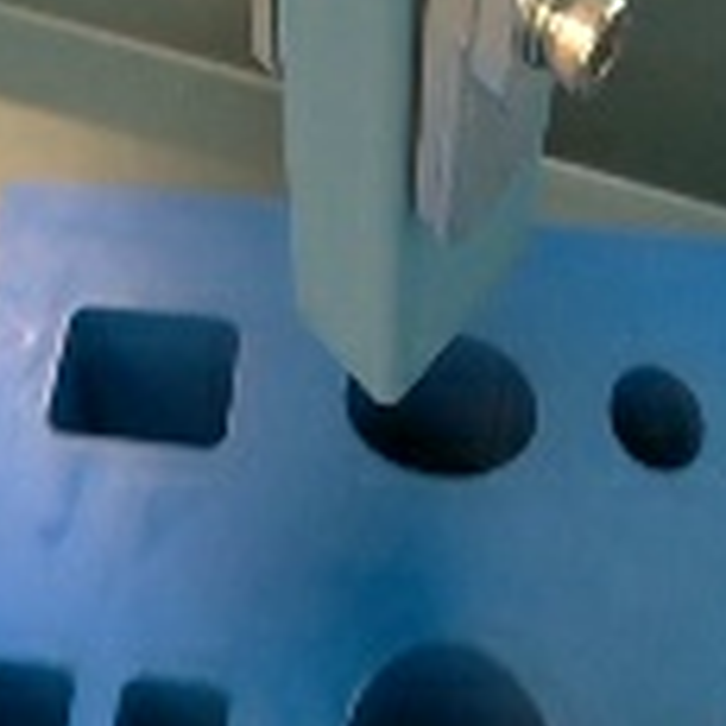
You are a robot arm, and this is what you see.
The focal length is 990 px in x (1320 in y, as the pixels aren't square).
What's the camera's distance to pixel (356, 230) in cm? 15.7 centimetres
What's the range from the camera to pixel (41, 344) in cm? 23.9 centimetres
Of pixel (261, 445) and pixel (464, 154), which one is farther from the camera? pixel (261, 445)
